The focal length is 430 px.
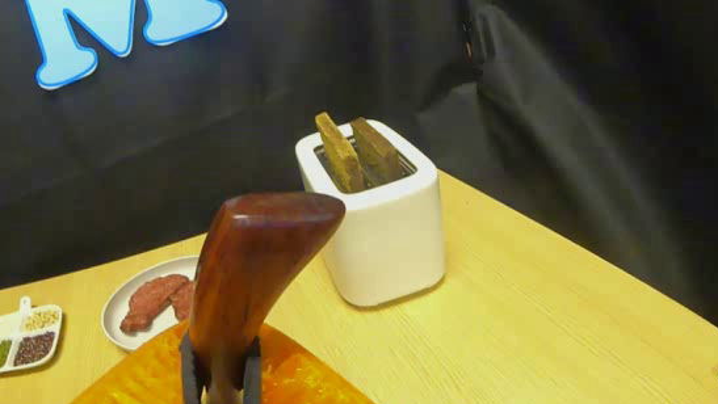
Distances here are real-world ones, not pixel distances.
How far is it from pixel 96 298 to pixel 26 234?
25.4cm

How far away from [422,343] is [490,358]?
0.079m

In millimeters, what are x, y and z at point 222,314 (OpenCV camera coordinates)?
(-33, 34, 100)

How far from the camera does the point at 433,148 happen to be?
3.259 feet

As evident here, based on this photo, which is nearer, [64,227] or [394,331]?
[394,331]

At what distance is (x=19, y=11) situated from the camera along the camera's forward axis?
0.470 metres

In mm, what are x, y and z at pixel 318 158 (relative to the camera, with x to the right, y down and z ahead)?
(-50, -61, 511)

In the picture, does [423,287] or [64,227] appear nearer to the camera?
[423,287]

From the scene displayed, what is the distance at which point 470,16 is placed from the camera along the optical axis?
837mm

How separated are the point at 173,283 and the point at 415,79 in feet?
2.312

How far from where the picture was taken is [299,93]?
2.665ft

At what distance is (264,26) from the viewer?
2.372 feet

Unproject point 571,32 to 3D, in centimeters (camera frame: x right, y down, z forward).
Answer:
(44.1, -32.9, 66.8)

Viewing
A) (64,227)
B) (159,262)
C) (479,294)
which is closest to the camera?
(479,294)

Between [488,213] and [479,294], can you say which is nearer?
[479,294]

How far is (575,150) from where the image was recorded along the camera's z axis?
2.571ft

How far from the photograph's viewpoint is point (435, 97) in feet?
3.116

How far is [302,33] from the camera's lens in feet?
2.518

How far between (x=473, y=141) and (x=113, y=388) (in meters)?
0.953

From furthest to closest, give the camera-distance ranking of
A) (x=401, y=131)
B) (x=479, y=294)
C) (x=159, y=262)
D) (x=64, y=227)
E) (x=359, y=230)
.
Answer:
(x=401, y=131)
(x=64, y=227)
(x=159, y=262)
(x=479, y=294)
(x=359, y=230)

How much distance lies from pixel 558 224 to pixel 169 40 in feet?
3.006

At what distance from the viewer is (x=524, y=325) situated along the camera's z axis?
40.5cm

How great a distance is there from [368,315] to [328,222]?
40.3cm
